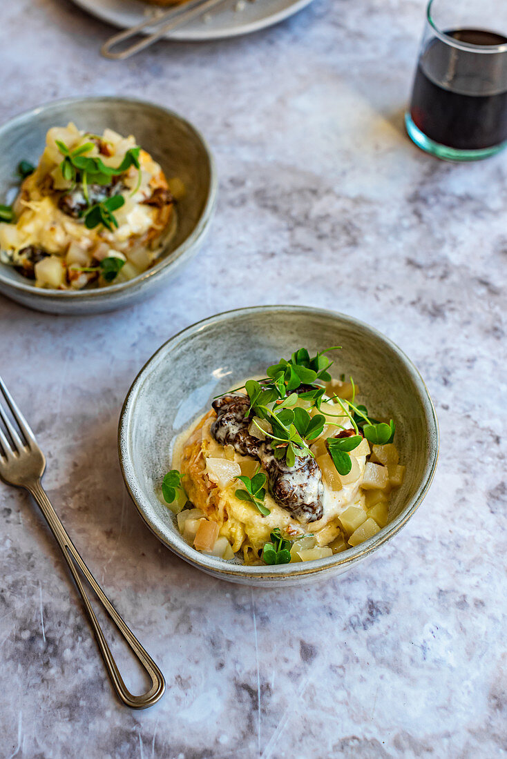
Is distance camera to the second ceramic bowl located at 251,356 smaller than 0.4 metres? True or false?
false
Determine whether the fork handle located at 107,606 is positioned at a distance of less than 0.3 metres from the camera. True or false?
false
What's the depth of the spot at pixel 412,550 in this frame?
The depth at the spot at pixel 412,550 is 0.539 metres.
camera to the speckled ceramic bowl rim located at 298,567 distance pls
The camera is separated from the speckled ceramic bowl rim located at 298,567 by 0.469 metres.
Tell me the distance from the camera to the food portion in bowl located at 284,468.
The food portion in bowl located at 284,468 is at a depth of 0.499 metres.
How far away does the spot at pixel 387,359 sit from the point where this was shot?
The distance between the lens and the spot at pixel 387,359 is 0.552 metres.
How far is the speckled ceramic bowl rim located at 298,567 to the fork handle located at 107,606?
The vector from the speckled ceramic bowl rim located at 298,567 to the fork handle located at 107,606 has a length of 0.106 metres.
